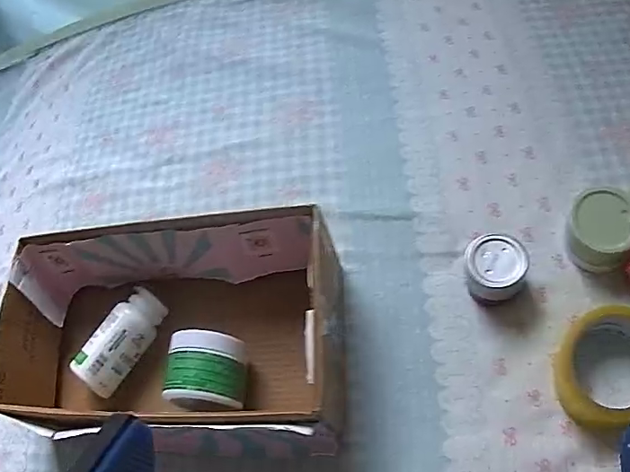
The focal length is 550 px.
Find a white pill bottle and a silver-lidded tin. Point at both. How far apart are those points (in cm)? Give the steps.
White pill bottle: pixel (119, 337), depth ≈ 45.8 cm
Silver-lidded tin: pixel (497, 267), depth ≈ 45.4 cm
Gap in the image plane ≈ 34.0 cm
Depth gap = 45.8 - 45.4 = 0.4 cm
Distance = sqrt(gap in the image plane^2 + depth gap^2) = sqrt(34.0^2 + 0.4^2) = 34.0 cm
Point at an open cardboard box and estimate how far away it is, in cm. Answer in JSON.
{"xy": [331, 315], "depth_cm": 43.7}
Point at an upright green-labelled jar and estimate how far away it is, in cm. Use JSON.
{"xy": [205, 369], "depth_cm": 41.5}
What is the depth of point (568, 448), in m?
0.410
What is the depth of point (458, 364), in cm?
46.0
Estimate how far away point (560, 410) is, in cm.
42.7
